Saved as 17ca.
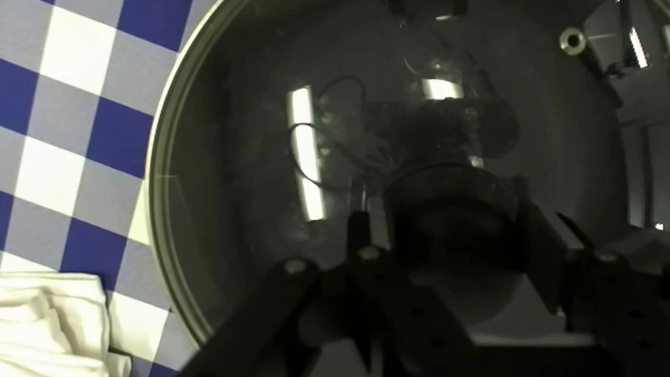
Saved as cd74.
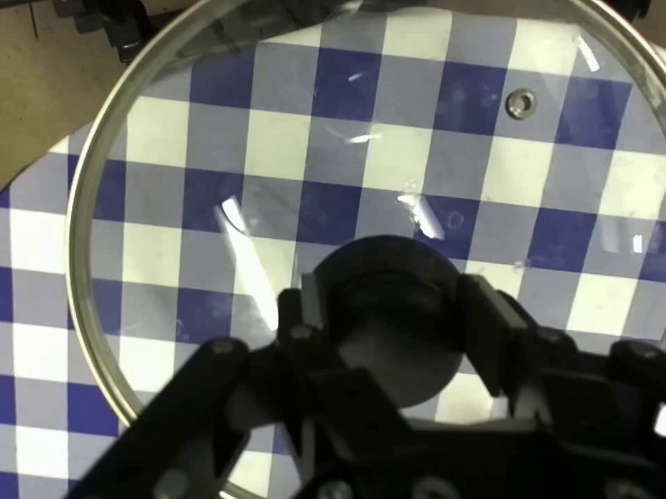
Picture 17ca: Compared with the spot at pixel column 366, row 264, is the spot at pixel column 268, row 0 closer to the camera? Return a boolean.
False
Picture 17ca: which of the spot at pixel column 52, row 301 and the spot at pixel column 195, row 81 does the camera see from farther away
The spot at pixel column 52, row 301.
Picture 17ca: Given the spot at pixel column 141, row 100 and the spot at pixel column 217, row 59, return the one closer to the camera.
It's the spot at pixel column 217, row 59.
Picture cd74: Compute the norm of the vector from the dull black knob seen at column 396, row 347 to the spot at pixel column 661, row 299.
Estimated: 0.310 m.
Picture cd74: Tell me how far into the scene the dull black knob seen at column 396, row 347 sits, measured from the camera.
Its depth is about 0.155 m.
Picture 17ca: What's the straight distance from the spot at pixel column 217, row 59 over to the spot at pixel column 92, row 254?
0.205 m
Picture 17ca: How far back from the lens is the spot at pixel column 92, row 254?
Somewhere near 0.343 m.
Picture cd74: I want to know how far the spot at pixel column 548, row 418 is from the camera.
It's 0.097 m away.
